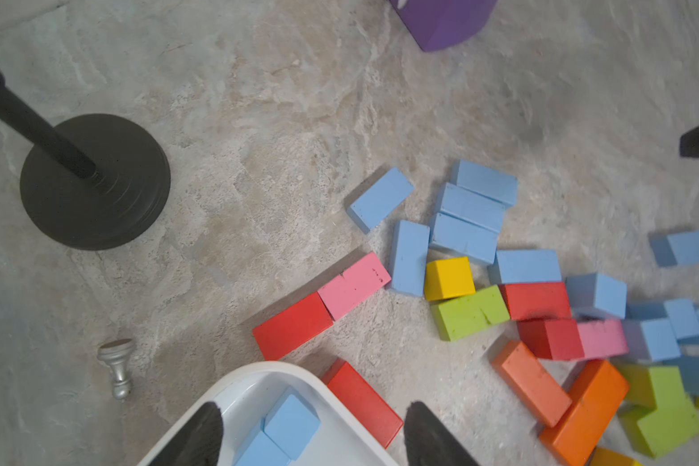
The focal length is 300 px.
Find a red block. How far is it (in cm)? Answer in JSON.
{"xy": [296, 325], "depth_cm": 23.5}
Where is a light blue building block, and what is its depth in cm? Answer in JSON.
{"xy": [391, 189], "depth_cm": 27.0}
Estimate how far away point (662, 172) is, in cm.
32.7
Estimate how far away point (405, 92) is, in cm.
31.3
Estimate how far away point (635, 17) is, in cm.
37.7
